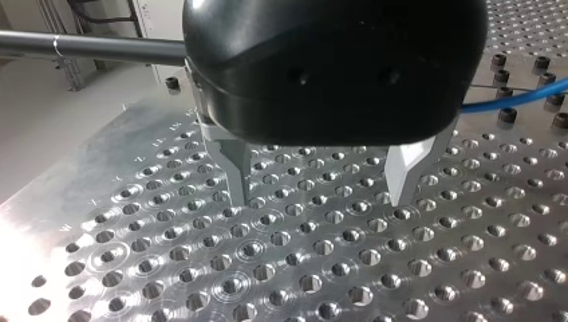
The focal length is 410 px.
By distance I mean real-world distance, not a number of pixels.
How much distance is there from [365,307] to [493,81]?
220 millimetres

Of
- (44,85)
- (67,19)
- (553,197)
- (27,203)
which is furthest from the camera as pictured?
(44,85)

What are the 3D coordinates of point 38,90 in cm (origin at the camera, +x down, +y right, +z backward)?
(-41.7, -125.6, -204.9)

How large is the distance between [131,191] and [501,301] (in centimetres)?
18.0

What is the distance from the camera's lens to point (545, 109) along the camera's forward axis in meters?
0.26

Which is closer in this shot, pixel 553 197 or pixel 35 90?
pixel 553 197

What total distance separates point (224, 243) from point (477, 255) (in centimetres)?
10.8

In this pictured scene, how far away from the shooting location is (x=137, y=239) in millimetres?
189

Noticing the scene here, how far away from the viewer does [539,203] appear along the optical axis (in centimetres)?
19.1

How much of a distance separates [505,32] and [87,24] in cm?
214.1

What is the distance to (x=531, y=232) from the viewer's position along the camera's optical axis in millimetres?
176

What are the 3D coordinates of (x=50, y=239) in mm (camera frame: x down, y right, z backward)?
(31, -113, -193)

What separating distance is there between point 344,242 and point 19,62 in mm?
2809

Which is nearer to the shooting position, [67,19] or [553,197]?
[553,197]

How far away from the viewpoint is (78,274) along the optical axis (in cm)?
17.5

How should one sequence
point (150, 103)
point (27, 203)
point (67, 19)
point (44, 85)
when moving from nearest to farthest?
point (27, 203) < point (150, 103) < point (67, 19) < point (44, 85)

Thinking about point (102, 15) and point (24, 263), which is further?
point (102, 15)

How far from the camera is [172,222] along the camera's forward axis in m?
0.20

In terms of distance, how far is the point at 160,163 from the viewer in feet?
0.78

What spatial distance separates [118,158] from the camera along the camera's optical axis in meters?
0.24

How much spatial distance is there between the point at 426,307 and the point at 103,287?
0.420ft

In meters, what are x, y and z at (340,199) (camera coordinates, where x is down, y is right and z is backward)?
(0.013, 0.026, -0.203)

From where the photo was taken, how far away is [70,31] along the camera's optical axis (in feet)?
6.54
